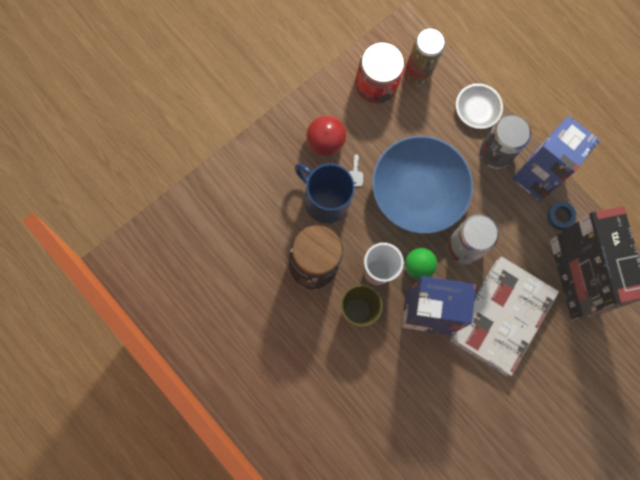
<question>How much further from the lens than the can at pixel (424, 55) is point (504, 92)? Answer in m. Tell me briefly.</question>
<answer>by 1.13 m</answer>
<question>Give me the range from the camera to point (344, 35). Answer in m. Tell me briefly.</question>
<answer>Looks like 2.72 m.</answer>
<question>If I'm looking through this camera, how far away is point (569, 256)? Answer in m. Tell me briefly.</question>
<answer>Around 1.58 m.</answer>
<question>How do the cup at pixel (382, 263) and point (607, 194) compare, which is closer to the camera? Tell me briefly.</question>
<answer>The closer one is the cup at pixel (382, 263).</answer>
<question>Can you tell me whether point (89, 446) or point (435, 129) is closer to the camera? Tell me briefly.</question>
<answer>Point (435, 129) is closer.</answer>
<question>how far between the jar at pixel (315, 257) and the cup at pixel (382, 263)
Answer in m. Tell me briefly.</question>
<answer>I get 0.19 m.</answer>
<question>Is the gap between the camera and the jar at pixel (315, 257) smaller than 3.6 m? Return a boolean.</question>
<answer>true</answer>
